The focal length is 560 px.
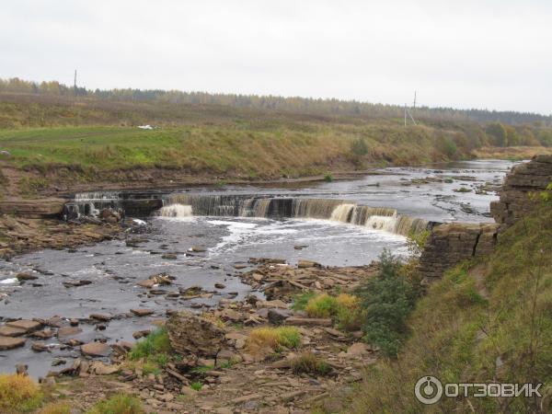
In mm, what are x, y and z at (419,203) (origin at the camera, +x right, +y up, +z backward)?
(8986, 202, -35188)

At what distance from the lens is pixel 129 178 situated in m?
42.8

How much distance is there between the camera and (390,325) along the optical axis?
1241 centimetres

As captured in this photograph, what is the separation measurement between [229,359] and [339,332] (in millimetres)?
3120

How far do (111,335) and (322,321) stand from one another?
558cm

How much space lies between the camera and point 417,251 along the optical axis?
16578 mm

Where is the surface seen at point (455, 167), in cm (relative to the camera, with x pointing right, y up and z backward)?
(2117, 460, -6594)

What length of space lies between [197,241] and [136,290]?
8626 millimetres

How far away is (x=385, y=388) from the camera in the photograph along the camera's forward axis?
8.16 metres

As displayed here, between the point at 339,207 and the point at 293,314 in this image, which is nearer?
the point at 293,314

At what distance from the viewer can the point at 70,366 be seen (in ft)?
40.0

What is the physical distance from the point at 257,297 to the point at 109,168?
2753 centimetres

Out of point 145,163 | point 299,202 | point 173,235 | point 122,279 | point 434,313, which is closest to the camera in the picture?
point 434,313

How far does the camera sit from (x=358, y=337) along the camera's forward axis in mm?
13672

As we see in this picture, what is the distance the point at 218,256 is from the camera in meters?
24.9

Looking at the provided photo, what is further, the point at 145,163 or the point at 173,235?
the point at 145,163

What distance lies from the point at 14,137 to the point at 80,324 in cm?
3491

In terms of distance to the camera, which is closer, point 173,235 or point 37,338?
point 37,338

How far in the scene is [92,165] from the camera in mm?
42000

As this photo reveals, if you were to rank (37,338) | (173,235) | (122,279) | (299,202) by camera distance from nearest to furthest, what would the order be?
(37,338), (122,279), (173,235), (299,202)

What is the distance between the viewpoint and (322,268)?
73.9 ft

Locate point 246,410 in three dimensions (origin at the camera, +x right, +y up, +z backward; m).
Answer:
(-0.52, -3.53, -9.71)

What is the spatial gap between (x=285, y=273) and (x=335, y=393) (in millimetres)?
11361
